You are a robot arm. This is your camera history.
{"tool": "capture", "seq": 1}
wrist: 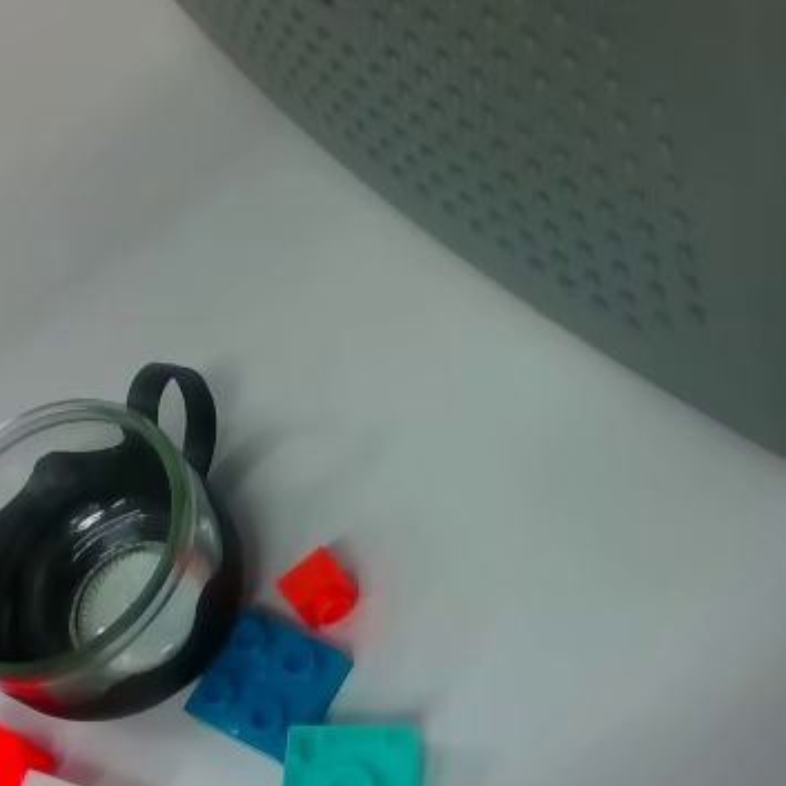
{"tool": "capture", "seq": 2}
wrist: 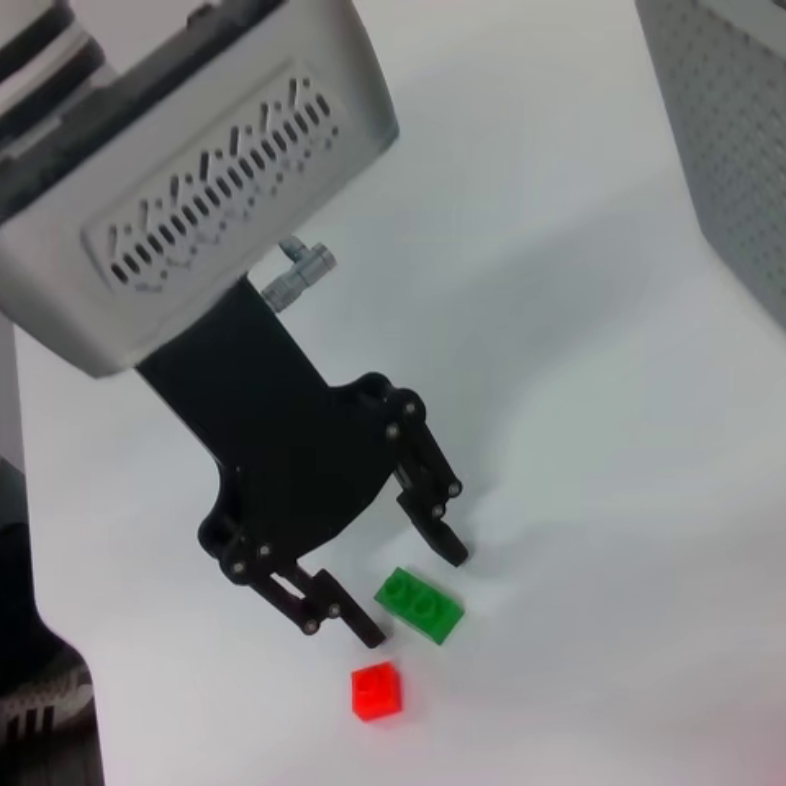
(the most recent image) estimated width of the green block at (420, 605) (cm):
1.8
